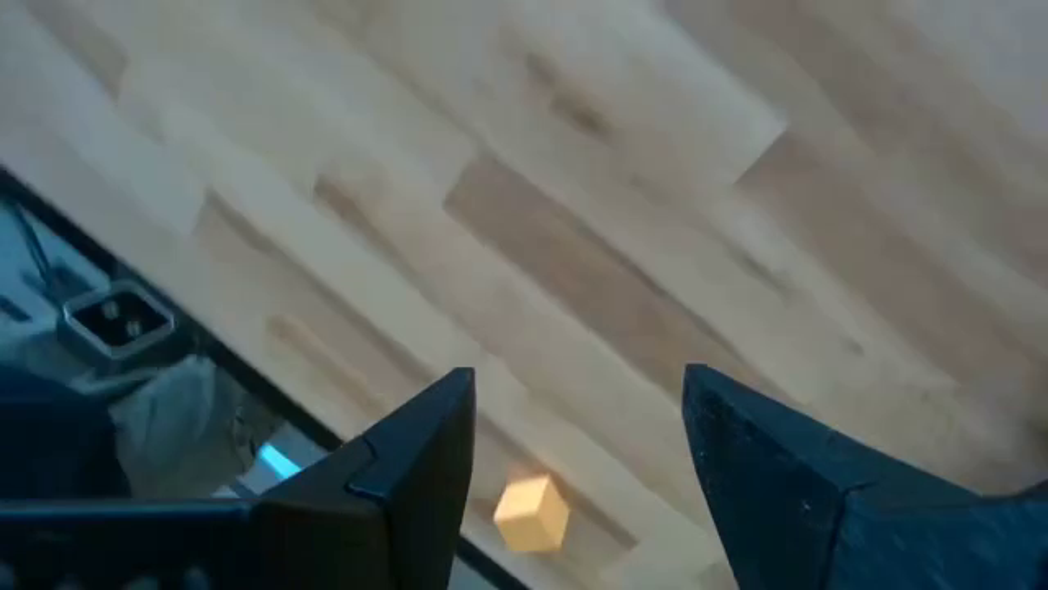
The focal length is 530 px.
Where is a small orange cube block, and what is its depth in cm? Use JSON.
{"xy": [533, 510], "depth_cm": 30.6}
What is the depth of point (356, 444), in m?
0.07
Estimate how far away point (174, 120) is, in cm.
30.2
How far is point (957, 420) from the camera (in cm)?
25.0
